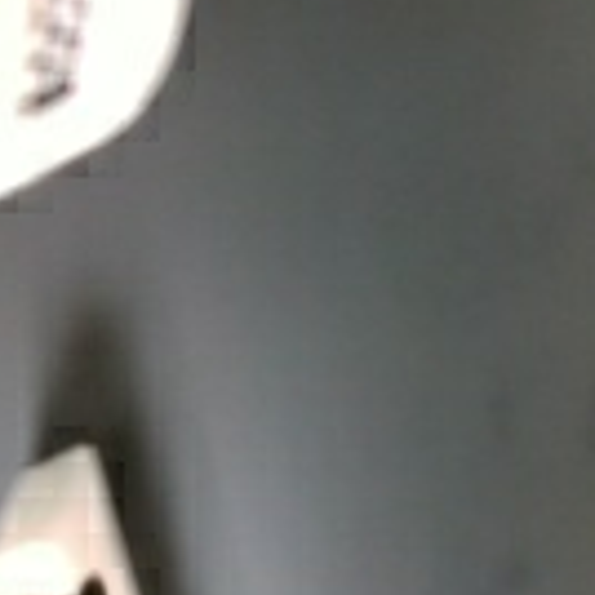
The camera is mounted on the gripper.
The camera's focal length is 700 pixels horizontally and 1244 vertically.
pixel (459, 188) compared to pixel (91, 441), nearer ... Pixel (459, 188)
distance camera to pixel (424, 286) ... 195 mm
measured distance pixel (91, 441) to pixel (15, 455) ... 23 mm
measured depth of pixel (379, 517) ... 212 mm
